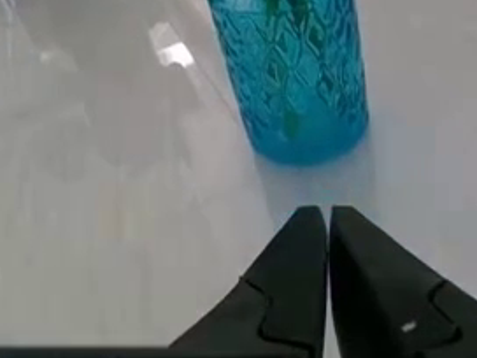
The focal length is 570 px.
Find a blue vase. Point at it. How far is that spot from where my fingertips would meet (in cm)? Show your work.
Where the fingertips would meet: pixel (330, 236), depth ≈ 10.9 cm
Blue vase: pixel (291, 51), depth ≈ 24.2 cm
Ahead = object depth - fingertip depth = 24.2 - 10.9 = 13.3 cm
Right of the fingertips ≈ -0.3 cm
Down from the fingertips ≈ -5.6 cm
Total distance = √(ahead² + right² + down²) = √(13.3² + (-0.3)² + (-5.6)²) = 14.4 cm
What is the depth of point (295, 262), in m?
0.079
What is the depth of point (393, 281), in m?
0.074
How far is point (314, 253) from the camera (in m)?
0.082
